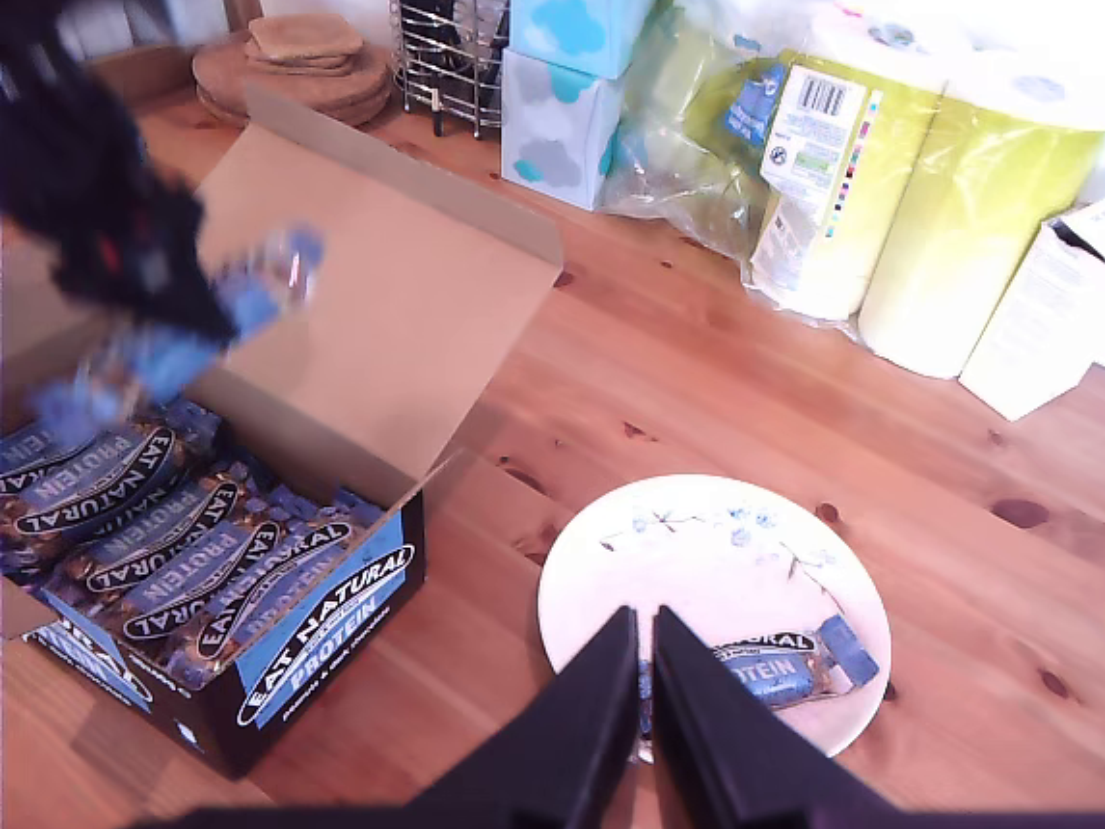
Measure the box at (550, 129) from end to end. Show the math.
Actual size ≈ 10.2 cm
Endpoints: (503, 116), (611, 147)
Size in the image = √((611 - 503)² + (147 - 116)²) = 112 px
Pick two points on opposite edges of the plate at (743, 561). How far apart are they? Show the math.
Actual size ≈ 19.2 cm
Endpoints: (554, 546), (889, 650)
Size in the image = √((889 - 554)² + (650 - 546)²) = 351 px
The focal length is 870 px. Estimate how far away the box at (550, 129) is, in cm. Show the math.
Distance from the camera = focal length × actual size / size in the image = 870 × 10.2 / 112 = 79.2 cm
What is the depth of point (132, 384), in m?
0.368
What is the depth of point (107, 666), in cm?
39.4
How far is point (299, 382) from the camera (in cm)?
46.6
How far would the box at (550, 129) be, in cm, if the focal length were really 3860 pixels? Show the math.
Distance from the camera = focal length × actual size / size in the image = 3860 × 10.2 / 112 = 351.5 cm
